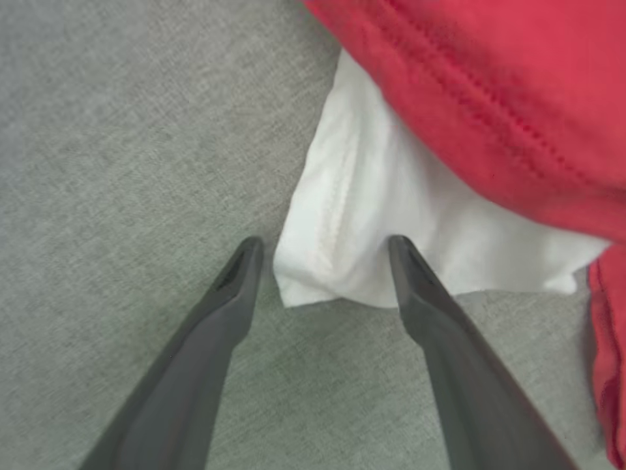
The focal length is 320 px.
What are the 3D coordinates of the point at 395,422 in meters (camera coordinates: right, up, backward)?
(0.031, -0.070, -0.120)

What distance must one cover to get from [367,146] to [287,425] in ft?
0.34

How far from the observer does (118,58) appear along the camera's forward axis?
0.10m

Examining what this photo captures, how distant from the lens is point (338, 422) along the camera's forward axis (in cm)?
11.9

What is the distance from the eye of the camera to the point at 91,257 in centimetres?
10.9

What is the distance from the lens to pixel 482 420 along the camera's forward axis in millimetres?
56

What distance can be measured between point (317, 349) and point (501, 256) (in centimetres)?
6.8

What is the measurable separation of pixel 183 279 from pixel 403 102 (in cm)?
9.0

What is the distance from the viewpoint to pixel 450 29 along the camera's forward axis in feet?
0.24

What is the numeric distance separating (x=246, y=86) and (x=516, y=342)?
0.434 ft

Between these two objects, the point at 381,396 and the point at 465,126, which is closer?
the point at 465,126

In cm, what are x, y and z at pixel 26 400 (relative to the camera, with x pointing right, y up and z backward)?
(-10.7, -6.2, -11.5)

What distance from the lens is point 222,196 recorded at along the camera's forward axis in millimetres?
107

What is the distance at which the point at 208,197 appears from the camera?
0.11 m

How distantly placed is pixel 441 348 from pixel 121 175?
0.11 m

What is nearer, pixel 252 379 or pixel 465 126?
pixel 465 126

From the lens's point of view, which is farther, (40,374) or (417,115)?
(40,374)

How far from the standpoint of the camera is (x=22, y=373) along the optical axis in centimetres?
11.4

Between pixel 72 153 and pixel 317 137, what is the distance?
8.3 cm

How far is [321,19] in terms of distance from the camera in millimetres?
93

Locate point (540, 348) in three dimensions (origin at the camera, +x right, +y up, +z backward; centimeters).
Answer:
(8.5, -4.3, -11.8)
